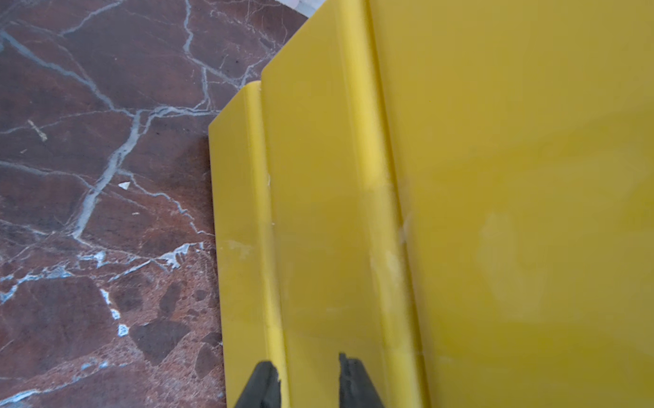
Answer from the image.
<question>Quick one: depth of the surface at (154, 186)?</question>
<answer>roughly 20 cm</answer>
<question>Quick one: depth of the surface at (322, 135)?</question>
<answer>roughly 12 cm</answer>
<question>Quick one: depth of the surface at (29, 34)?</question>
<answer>roughly 17 cm</answer>
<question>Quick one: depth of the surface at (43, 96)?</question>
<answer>roughly 17 cm</answer>
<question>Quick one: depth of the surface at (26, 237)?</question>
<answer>roughly 15 cm</answer>
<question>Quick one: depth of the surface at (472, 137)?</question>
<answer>roughly 9 cm</answer>
